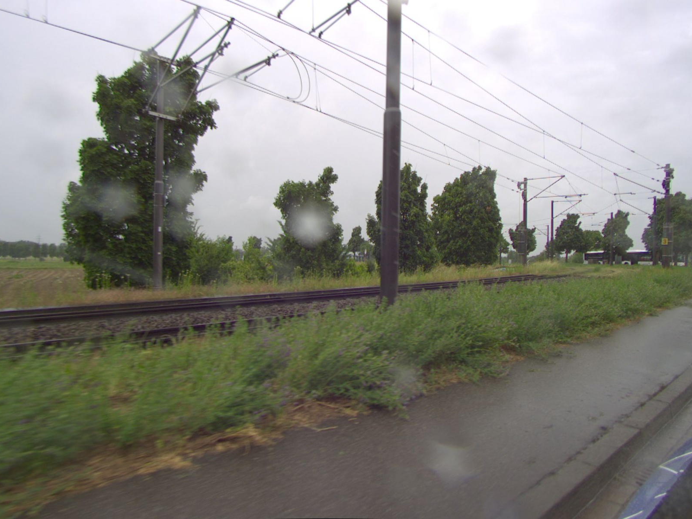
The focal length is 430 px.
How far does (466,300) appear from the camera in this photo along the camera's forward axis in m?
6.50

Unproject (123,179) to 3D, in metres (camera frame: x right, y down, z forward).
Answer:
(-8.14, -2.82, 15.38)

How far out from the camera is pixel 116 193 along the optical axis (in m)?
15.7

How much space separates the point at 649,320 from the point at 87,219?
16628 mm

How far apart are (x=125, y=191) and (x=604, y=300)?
14.5 meters

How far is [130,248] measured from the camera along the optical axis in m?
15.0

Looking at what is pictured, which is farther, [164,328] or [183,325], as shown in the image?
[183,325]

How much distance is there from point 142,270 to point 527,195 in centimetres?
2876

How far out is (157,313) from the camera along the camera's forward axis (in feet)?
28.7

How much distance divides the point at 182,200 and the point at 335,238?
349 inches

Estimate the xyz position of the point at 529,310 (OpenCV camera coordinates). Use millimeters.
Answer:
(2623, 698, 6264)

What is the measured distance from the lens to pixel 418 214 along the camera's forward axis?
29.2 m

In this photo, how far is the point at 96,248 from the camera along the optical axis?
15093 millimetres

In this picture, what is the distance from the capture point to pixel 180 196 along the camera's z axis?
1655 cm

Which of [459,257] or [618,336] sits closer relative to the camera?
[618,336]

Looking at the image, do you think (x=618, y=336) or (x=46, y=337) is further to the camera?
(x=618, y=336)

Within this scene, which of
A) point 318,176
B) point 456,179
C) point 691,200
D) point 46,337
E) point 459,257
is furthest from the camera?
point 691,200

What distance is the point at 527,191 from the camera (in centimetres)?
3419

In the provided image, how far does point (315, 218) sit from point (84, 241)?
1103 cm

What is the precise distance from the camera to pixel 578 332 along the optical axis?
7231 millimetres

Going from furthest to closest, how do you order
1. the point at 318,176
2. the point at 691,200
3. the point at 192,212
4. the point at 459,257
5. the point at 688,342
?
the point at 691,200, the point at 459,257, the point at 318,176, the point at 192,212, the point at 688,342

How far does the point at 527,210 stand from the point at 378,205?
12822 mm

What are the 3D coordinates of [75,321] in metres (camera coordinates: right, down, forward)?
(-4.88, 1.08, 7.54)
